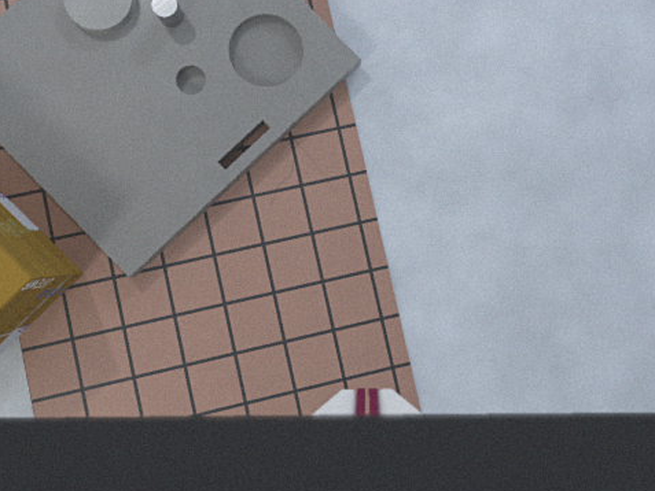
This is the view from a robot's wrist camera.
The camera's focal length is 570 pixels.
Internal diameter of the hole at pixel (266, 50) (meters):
0.044
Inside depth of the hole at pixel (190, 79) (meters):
0.007
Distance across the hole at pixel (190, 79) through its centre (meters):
0.018
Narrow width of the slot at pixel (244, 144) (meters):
0.007
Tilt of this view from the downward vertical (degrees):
0
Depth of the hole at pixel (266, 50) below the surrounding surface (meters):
0.005
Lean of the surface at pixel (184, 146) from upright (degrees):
90
